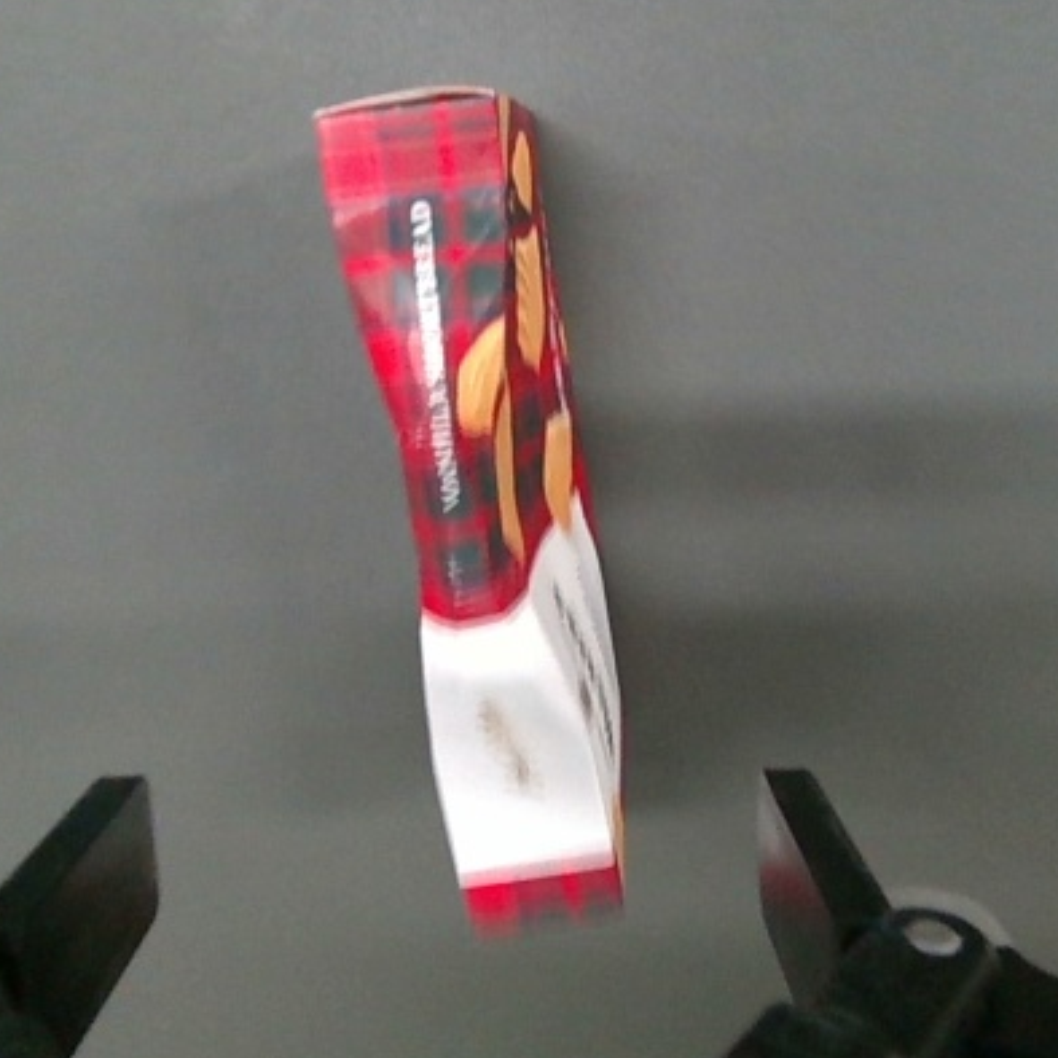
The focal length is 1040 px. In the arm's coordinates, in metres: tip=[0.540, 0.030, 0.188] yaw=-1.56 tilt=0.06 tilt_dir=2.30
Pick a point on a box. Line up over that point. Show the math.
Box: at (492, 463)
Going straight down, the gripper lands at: (488, 591)
Gap right in the picture ≈ 0.001 m
Gap up in the picture ≈ 0.032 m
Picture right, in the arm's axes = (cos(yaw), sin(yaw)) = (cos(-1.56), sin(-1.56)) = (0.011, -1.000)
Picture up, in the arm's axes = (-sin(yaw), cos(yaw)) = (1.000, 0.011)
Move = gap right * picture right + gap up * picture up = 0.001 * (0.011, -1.000) + 0.032 * (1.000, 0.011) = (0.032, -0.001) m
New position = tip + move = (0.540, 0.030) + (0.032, -0.001) = (0.572, 0.029) m
Distance to move = sqrt(0.032^2 + (-0.001)^2) = 0.032 m
Lined up before the move (within 0.02 m)? 0.032 >= 0.02, so no
